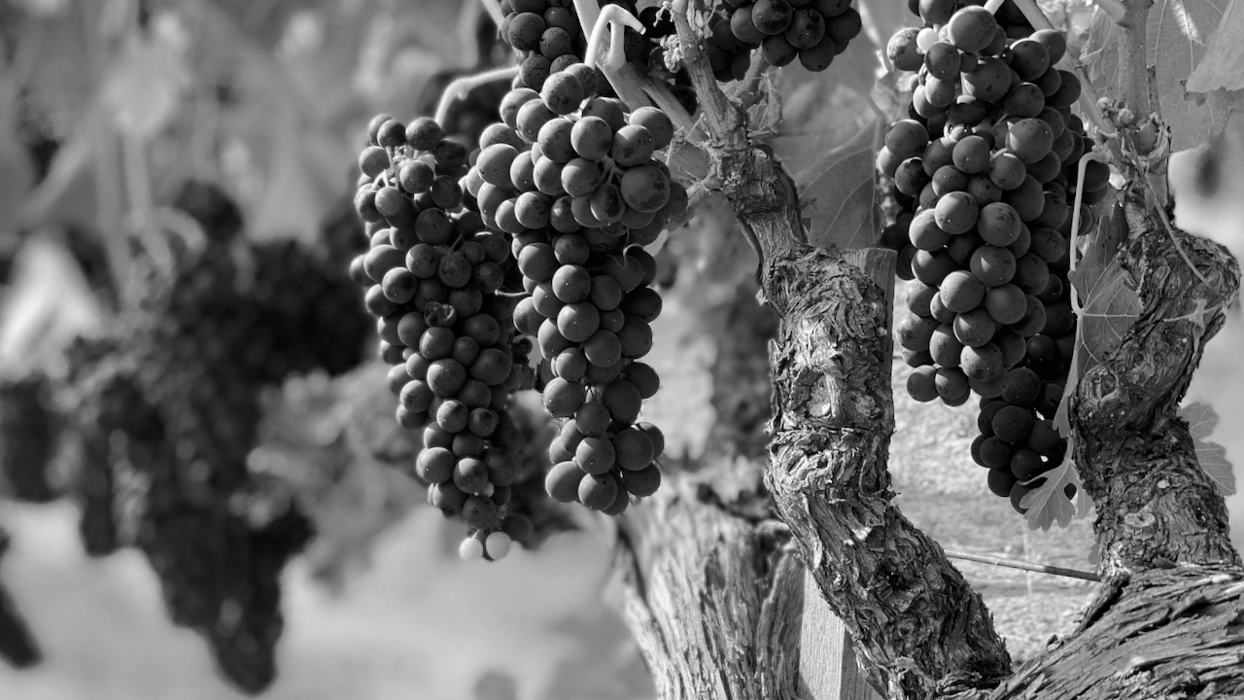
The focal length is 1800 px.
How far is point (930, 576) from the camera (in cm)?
68.1
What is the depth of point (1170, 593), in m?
0.622
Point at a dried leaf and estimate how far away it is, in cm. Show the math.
Position in the image: (1098, 306)
Opposite edges: (1066, 437), (1121, 209)
Size in pixels = √((1121 − 1066)² + (437 − 209)²) = 235 px
True size ≈ 8.9 cm
Depth = focal length × true size ÷ size in pixels = 1800 × 8.9 ÷ 235 = 68.2 cm
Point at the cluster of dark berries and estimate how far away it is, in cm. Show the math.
Position in the image: (444, 322)
Opposite edges: (399, 123), (493, 557)
Size in pixels = √((493 − 399)² + (557 − 123)²) = 444 px
True size ≈ 18.1 cm
Depth = focal length × true size ÷ size in pixels = 1800 × 18.1 ÷ 444 = 73.4 cm
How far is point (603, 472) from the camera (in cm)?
66.7
